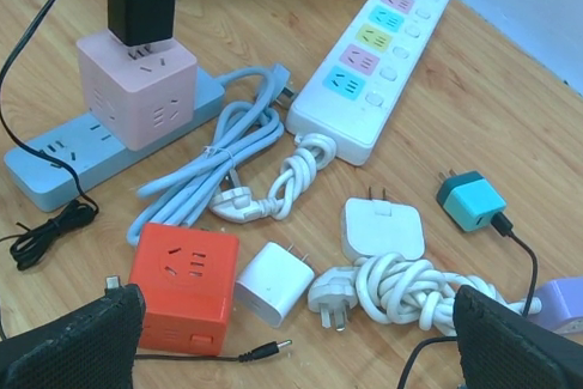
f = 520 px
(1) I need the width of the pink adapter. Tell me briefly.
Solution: roughly 7.5 cm
